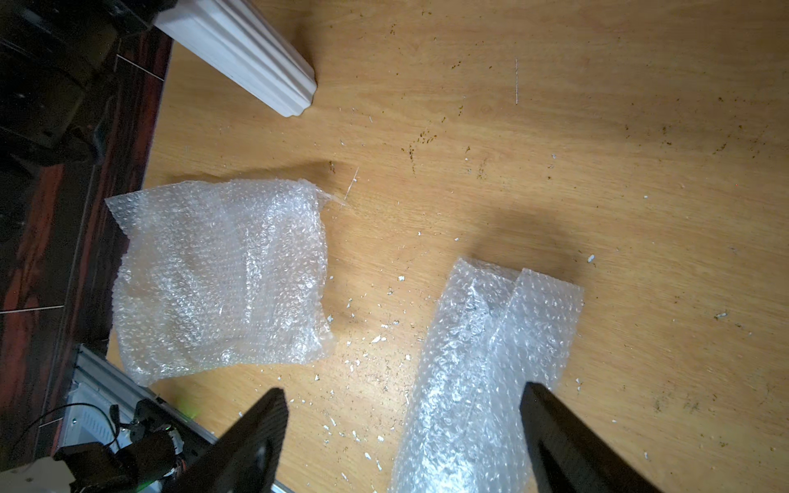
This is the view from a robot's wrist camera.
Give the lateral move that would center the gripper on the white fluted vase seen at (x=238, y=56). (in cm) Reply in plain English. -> For the white fluted vase seen at (x=238, y=56): 17.8 cm to the left.
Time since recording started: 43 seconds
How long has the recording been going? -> The recording has been going for 43 seconds.
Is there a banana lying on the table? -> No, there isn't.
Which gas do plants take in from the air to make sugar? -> Carbon dioxide
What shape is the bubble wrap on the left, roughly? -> Roughly square
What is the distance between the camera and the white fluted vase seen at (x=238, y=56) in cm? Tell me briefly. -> 30.4 cm or so.
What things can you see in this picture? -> There are two pieces of bubble wrap, a white ribbed object, small scattered bits, some dark equipment and black gripper fingers on a wood-look surface.
